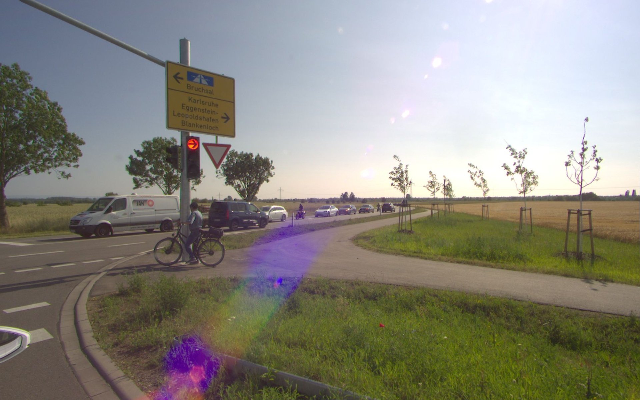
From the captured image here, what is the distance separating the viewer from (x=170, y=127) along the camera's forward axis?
880cm

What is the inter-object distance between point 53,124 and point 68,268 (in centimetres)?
2620

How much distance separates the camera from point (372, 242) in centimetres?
1504

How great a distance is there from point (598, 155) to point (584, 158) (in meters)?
0.42

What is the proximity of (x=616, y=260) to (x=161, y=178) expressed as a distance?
38.4 metres

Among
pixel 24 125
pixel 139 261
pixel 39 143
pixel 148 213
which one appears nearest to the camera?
pixel 139 261

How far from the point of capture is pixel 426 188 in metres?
33.3

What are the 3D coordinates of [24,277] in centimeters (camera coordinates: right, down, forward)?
(-638, 148, 705)

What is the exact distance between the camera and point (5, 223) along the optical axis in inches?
1023

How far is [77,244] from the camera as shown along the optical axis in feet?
44.9

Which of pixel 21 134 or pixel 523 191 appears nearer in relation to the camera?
pixel 523 191

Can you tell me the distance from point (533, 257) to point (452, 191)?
47.6m

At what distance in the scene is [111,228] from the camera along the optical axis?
1793 cm

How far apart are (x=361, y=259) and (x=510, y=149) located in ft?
54.9

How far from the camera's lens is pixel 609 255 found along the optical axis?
12.3 meters

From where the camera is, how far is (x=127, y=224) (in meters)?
18.5

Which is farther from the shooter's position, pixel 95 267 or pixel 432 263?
pixel 432 263

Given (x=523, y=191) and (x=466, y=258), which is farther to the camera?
(x=523, y=191)

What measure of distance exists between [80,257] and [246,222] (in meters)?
11.6

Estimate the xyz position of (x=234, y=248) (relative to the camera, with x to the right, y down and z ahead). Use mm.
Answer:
(-3338, 1592, 12757)

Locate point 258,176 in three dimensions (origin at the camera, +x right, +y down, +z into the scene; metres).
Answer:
(-9.31, -4.20, 49.06)

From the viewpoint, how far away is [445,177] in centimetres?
4650

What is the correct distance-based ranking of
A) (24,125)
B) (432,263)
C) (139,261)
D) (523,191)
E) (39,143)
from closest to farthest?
1. (139,261)
2. (432,263)
3. (523,191)
4. (24,125)
5. (39,143)
